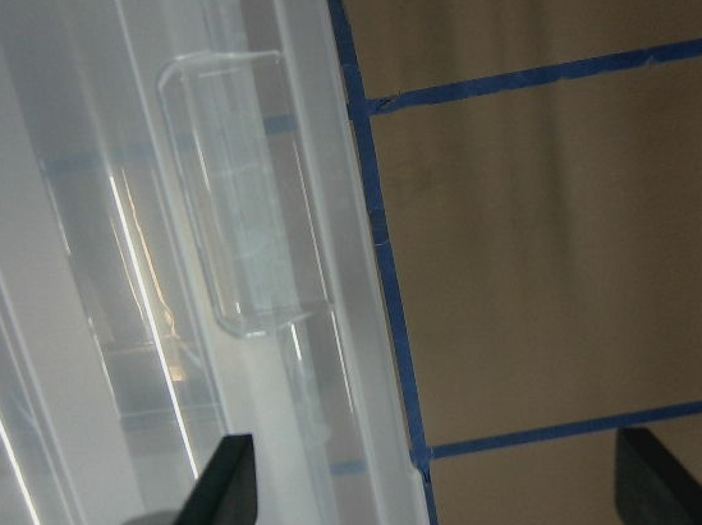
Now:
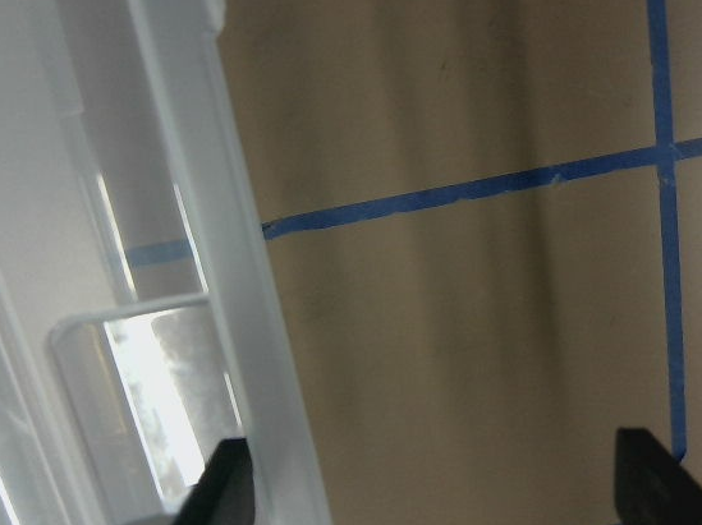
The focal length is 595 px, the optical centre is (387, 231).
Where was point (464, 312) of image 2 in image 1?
[561, 187]
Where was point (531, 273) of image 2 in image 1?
[623, 151]
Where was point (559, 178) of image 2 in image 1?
[652, 60]
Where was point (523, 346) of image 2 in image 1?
[614, 222]
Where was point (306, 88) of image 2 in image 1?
out of view
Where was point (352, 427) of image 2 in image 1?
[454, 293]
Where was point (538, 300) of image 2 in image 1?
[630, 178]
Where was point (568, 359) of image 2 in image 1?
[655, 236]
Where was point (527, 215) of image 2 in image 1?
[622, 95]
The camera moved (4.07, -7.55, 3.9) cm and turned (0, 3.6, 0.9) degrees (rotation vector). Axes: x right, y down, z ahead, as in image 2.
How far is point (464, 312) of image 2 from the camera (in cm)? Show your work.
Same point in image 1: (561, 187)
Lens distortion: small
With the camera's turn undone = (561, 187) rotated by (0, -3.6, -0.9) degrees = (520, 185)
Parallax in y = 185 − 312 = -127 px
Pixels from centre = 185 − 231 = -46 px
Depth = (focal length × move down − pixels from centre × move ahead) / parallax = (595 × (-7.55) − (-46) × 3.9) / (-127) = (-4492.25 − (-179.4)) / (-127) = -4312.85 / (-127) = 34.0 cm
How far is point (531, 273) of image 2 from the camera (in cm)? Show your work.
Same point in image 1: (623, 151)
Lens distortion: small
With the camera's turn undone = (623, 151) rotated by (0, -3.6, -0.9) degrees = (579, 149)
Parallax in y = 149 − 273 = -124 px
Pixels from centre = 149 − 231 = -82 px
Depth = (focal length × move down − pixels from centre × move ahead) / parallax = (595 × (-7.55) − (-82) × 3.9) / (-124) = (-4492.25 − (-319.8)) / (-124) = -4172.45 / (-124) = 33.6 cm
